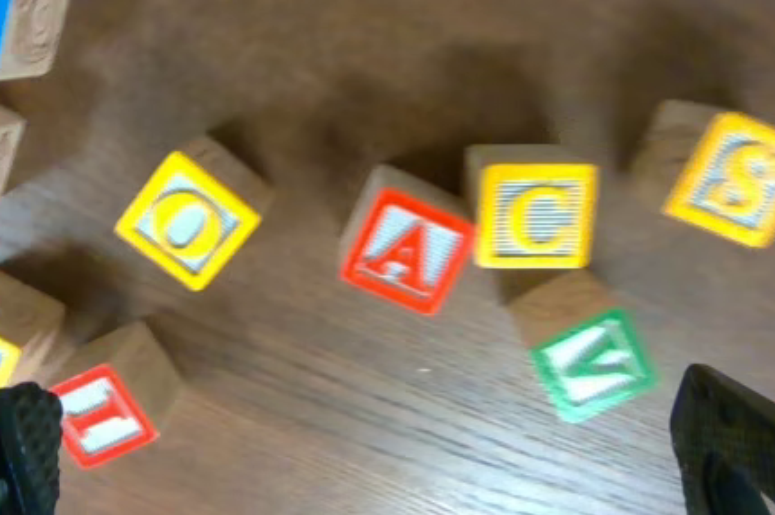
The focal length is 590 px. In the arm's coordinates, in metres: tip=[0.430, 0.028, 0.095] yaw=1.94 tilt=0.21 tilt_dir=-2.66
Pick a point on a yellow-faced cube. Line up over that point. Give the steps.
Yellow-faced cube: at (530, 180)
Spot straight below the gripper: (352, 264)
Offset right in the image ≈ 0.048 m
Offset up in the image ≈ 0.024 m
Image right, in the arm's axes = (cos(yaw), sin(yaw)) = (cos(1.94), sin(1.94)) = (-0.361, 0.933)
Image up, in the arm's axes = (-sin(yaw), cos(yaw)) = (-0.933, -0.361)
Move = offset right × image right + offset up × image up = 0.048 × (-0.361, 0.933) + 0.024 × (-0.933, -0.361) = (-0.040, 0.036) m
Target = tip + move = (0.430, 0.028) + (-0.040, 0.036) = (0.390, 0.064) m
Distance to move = √((-0.040)² + 0.036²) = 0.054 m
Lined up to begin with (within 0.02 m)? 0.054 ≥ 0.02, so no
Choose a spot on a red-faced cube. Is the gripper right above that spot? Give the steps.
Red-faced cube: at (406, 242)
Spot straight below the gripper: (352, 264)
Offset right in the image ≈ 0.015 m
Offset up in the image ≈ 0.006 m
Image right, in the arm's axes = (cos(yaw), sin(yaw)) = (cos(1.94), sin(1.94)) = (-0.361, 0.933)
Image up, in the arm's axes = (-sin(yaw), cos(yaw)) = (-0.933, -0.361)
Move = offset right × image right + offset up × image up = 0.015 × (-0.361, 0.933) + 0.006 × (-0.933, -0.361) = (-0.011, 0.012) m
Target = tip + move = (0.430, 0.028) + (-0.011, 0.012) = (0.419, 0.040) m
Distance to move = √((-0.011)² + 0.012²) = 0.016 m
Lined up (within 0.02 m)? 0.016 < 0.02, so yes
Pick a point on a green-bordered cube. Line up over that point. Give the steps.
Green-bordered cube: at (593, 366)
Spot straight below the gripper: (352, 264)
Offset right in the image ≈ 0.071 m
Offset up in the image ≈ -0.032 m
Image right, in the arm's axes = (cos(yaw), sin(yaw)) = (cos(1.94), sin(1.94)) = (-0.361, 0.933)
Image up, in the arm's axes = (-sin(yaw), cos(yaw)) = (-0.933, -0.361)
Move = offset right × image right + offset up × image up = 0.071 × (-0.361, 0.933) + (-0.032) × (-0.933, -0.361) = (0.004, 0.078) m
Target = tip + move = (0.430, 0.028) + (0.004, 0.078) = (0.434, 0.106) m
Distance to move = √(0.004² + 0.078²) = 0.078 m
Lined up to begin with (within 0.02 m)? 0.078 ≥ 0.02, so no
